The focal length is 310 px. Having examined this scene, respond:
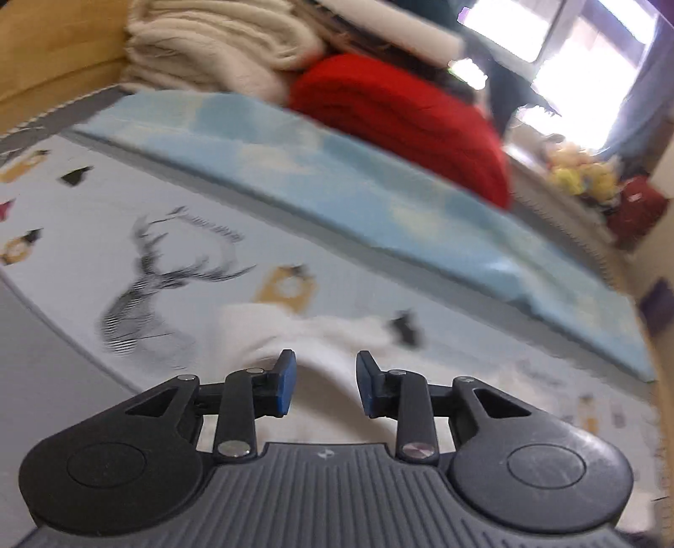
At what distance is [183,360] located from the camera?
0.964 ft

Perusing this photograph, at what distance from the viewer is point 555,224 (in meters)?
1.038

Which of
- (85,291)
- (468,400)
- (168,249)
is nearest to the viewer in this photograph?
(468,400)

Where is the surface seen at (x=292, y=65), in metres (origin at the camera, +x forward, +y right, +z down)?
(0.587, -0.084, -0.492)

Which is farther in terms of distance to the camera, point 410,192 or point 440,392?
point 410,192

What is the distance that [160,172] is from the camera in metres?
0.481

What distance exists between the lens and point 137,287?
326mm

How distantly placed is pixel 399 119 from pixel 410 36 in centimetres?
23.0

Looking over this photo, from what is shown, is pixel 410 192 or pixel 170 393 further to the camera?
pixel 410 192

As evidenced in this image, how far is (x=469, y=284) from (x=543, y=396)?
248mm

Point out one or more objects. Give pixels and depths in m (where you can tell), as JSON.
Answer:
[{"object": "shirt", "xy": [303, 337]}, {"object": "cream blanket", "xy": [211, 47], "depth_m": 0.527}, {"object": "wooden board", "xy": [42, 51]}, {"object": "red blanket", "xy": [400, 118], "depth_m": 0.565}, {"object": "deer-print sheet", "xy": [169, 261], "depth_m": 0.368}]

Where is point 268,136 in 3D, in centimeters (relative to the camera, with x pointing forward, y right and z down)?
(58.2, -12.2, -29.7)

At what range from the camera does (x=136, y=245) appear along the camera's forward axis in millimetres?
365

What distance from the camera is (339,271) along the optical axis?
1.508 feet

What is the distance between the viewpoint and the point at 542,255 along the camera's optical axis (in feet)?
2.178

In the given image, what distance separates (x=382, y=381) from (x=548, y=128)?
83.81 inches

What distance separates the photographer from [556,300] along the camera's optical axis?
606mm

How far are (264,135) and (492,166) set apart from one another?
0.484 meters
